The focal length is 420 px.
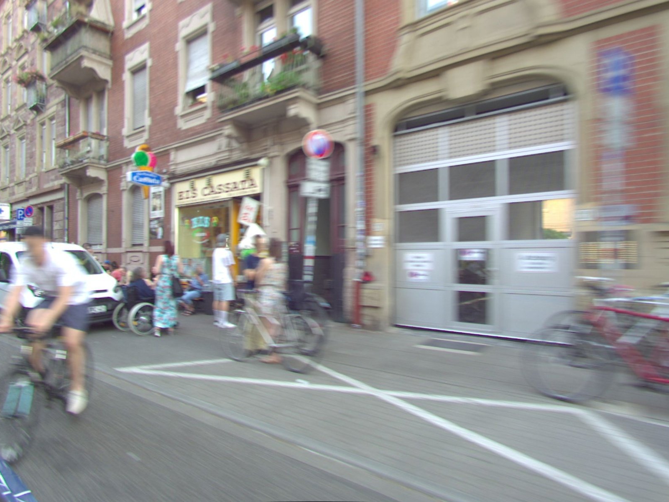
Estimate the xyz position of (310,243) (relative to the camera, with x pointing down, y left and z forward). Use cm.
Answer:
(-18, 58, 1005)

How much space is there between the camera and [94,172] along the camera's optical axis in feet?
45.6

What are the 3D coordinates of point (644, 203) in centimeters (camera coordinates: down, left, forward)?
(-57, -385, 534)

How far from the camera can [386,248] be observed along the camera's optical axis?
24.8 ft

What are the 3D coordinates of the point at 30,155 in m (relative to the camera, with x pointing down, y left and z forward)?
(-4.20, 13.84, 18.49)

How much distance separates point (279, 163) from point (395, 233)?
3.17 meters

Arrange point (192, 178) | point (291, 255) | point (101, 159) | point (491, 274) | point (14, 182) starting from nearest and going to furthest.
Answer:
point (491, 274) → point (291, 255) → point (192, 178) → point (101, 159) → point (14, 182)

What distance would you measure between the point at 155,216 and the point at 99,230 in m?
4.29

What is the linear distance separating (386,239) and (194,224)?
6676mm

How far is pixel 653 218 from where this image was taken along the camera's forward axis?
5274 millimetres

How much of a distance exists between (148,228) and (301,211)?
5.58 metres

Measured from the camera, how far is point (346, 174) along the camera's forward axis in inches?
326

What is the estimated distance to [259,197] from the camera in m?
10.0

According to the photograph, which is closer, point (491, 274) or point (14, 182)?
point (491, 274)

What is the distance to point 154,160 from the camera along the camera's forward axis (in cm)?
1149

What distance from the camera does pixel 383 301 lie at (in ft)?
24.4

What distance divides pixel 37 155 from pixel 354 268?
1745 cm

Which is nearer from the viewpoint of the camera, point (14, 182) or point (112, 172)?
point (112, 172)

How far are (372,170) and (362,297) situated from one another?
2.29 metres

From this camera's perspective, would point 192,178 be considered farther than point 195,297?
Yes

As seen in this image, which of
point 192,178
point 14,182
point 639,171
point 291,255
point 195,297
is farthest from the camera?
point 14,182

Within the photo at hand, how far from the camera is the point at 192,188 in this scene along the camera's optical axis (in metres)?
11.0

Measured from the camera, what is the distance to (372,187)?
774cm
